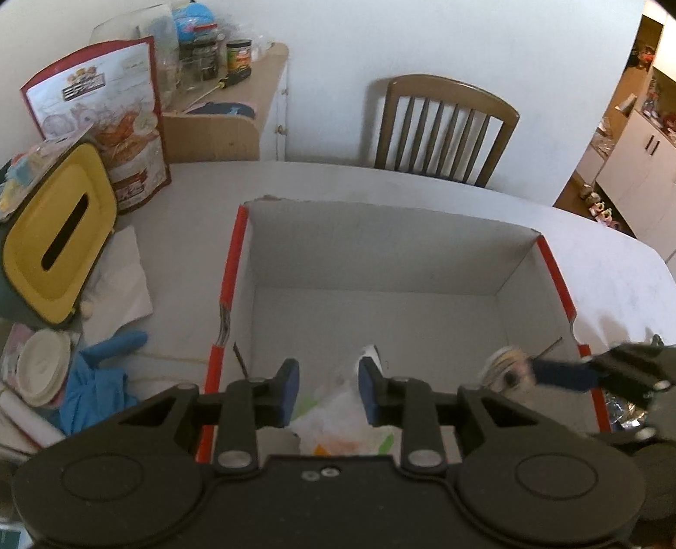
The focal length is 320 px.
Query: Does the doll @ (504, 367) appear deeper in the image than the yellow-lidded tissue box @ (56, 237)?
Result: no
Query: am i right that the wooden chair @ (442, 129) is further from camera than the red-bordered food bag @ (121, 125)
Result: yes
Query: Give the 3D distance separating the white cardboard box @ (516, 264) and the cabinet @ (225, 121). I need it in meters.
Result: 0.423
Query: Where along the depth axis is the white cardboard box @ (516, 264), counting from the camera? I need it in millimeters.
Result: 302
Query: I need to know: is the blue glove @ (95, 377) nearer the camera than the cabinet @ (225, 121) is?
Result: yes
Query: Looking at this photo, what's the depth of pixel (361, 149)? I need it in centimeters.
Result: 111.9
